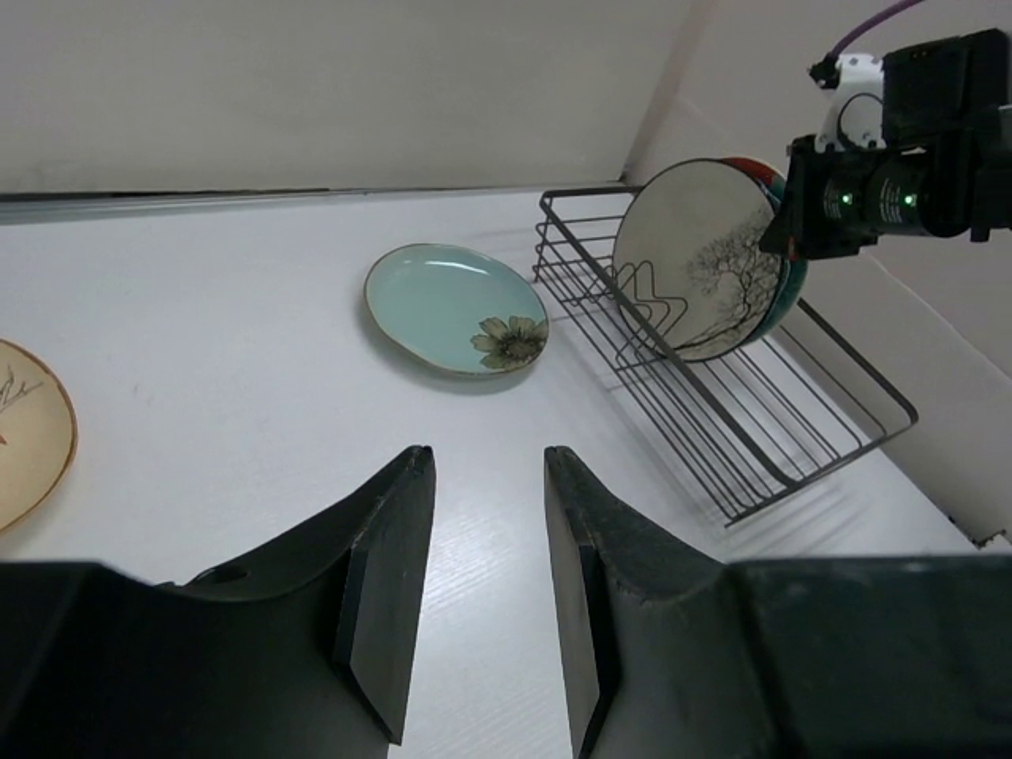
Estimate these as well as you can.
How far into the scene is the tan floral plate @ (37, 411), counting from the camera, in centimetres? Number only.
43

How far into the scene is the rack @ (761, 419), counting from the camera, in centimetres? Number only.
73

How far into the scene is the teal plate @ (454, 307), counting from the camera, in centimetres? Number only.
67

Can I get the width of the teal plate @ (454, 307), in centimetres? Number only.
20

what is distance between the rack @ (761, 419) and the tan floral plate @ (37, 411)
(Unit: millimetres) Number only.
700

